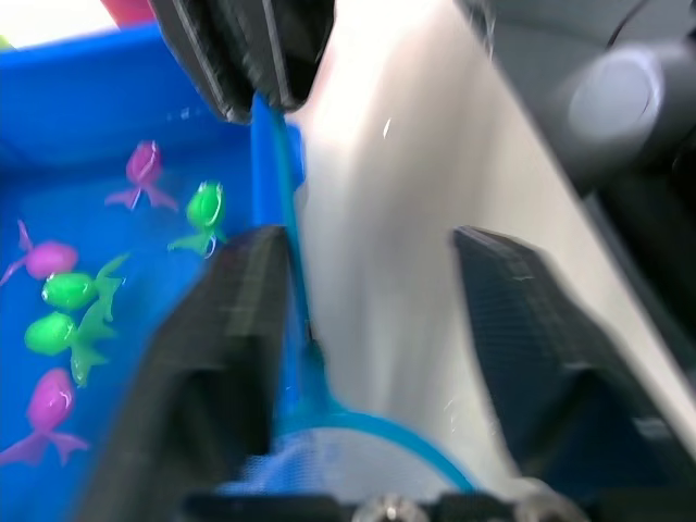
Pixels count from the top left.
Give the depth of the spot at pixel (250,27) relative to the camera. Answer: 80 mm, roughly.
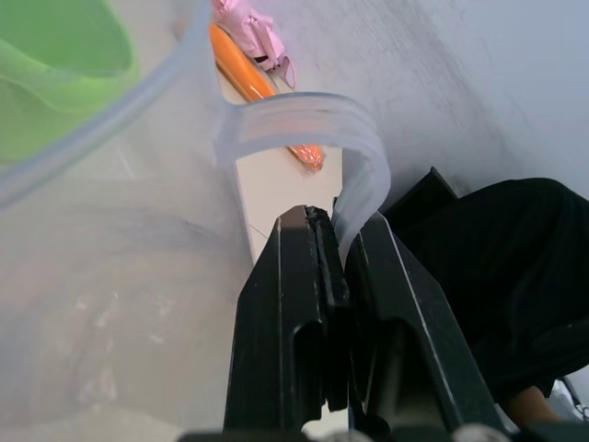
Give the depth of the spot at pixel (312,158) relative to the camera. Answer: 573 mm, roughly.
